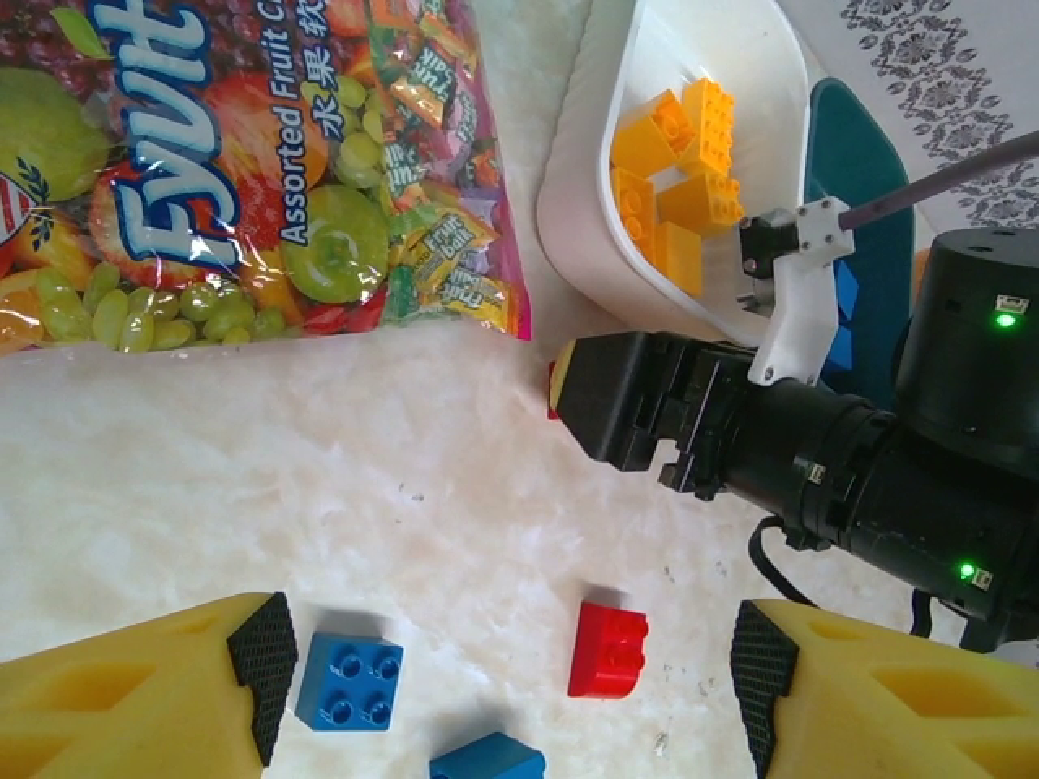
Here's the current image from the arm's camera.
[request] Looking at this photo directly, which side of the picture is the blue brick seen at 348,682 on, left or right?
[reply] Left
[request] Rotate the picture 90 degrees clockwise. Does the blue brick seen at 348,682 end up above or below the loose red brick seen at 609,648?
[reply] Above
